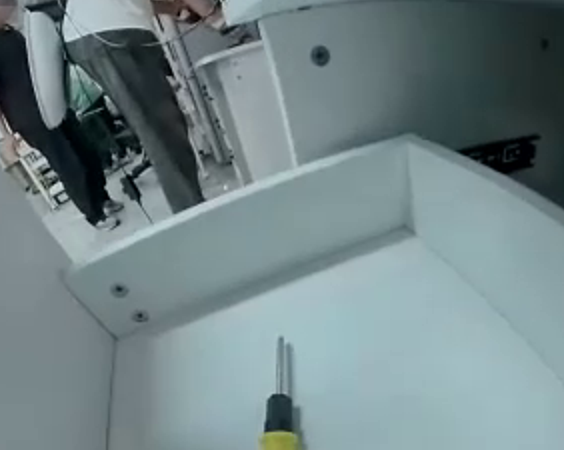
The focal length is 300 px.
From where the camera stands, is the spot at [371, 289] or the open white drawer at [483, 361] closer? the open white drawer at [483, 361]
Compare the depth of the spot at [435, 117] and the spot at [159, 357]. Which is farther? the spot at [435, 117]
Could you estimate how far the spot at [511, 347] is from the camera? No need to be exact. about 157 mm
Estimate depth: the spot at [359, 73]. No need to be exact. about 236 mm
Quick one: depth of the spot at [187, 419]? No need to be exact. about 156 mm
